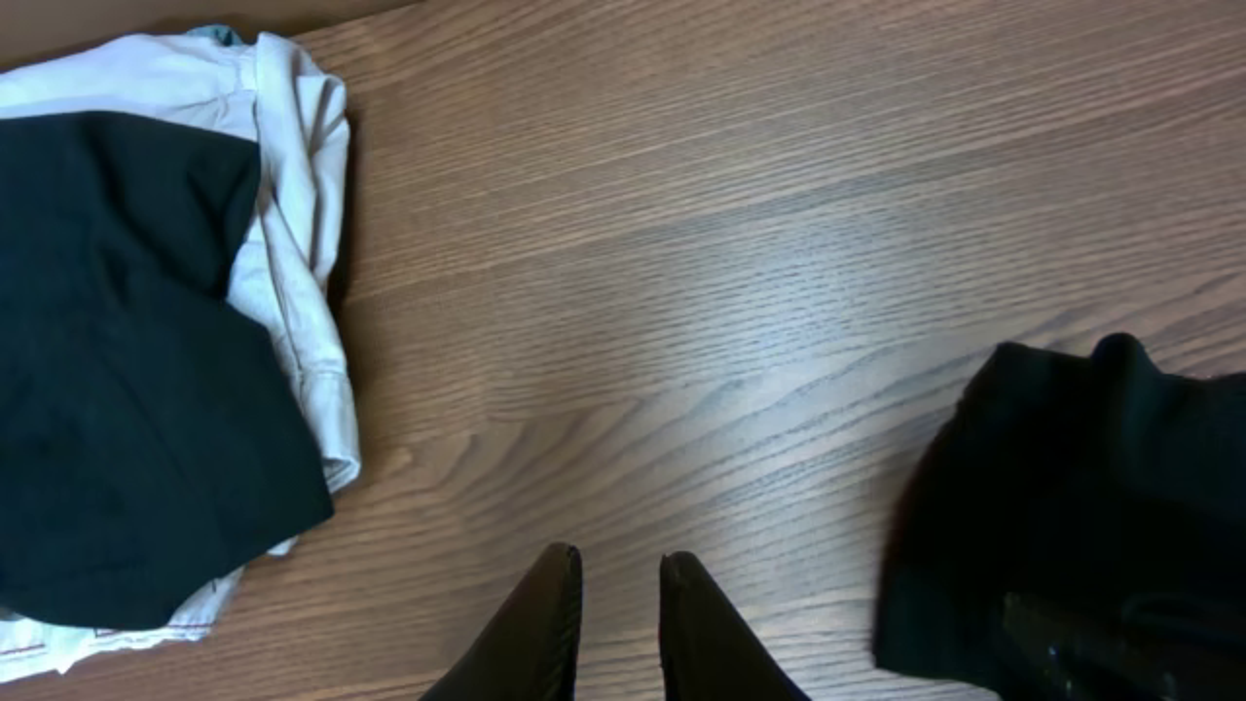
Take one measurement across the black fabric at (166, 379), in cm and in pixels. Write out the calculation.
Real span ≈ 20.6 cm
Opposite edges: (166, 123), (166, 622)
Apparent span = 622 - 123 = 499 px
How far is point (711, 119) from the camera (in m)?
0.352
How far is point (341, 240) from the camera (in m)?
0.365
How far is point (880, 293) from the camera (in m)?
0.338
